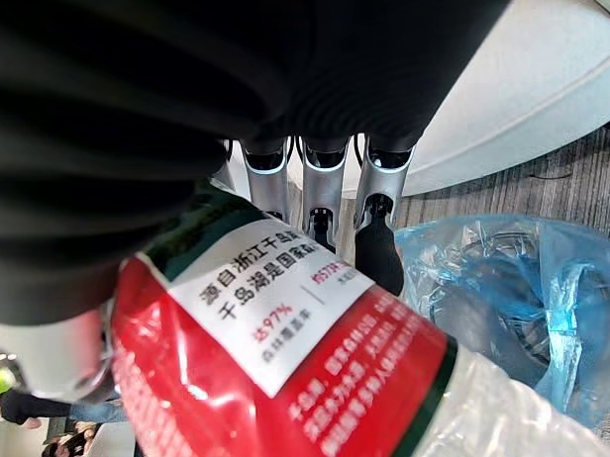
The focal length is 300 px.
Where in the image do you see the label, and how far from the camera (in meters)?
(290, 364), 0.062 meters

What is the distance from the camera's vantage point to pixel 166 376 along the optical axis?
6.5 cm

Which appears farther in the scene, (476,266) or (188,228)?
(476,266)

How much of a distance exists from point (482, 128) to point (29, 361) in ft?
1.480

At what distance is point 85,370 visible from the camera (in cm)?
7.2

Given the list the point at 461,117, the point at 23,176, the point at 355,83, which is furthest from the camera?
the point at 461,117

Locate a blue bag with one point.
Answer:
(507, 294)

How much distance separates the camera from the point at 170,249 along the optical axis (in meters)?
0.077

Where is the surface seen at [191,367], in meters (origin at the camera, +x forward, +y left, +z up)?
(0.064, 0.025, -0.030)

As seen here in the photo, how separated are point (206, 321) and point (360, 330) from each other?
0.116 feet

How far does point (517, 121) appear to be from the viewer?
1.199 feet

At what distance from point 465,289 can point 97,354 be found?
1.670 ft

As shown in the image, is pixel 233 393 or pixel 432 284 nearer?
pixel 233 393

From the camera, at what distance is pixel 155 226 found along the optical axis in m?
0.065

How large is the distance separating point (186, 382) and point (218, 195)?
51 millimetres

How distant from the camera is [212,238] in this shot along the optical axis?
0.080 meters

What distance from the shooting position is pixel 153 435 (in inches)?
2.59

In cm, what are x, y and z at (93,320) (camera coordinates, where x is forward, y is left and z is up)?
(6.7, 4.8, -2.1)

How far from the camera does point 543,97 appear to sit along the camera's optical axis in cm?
33.8
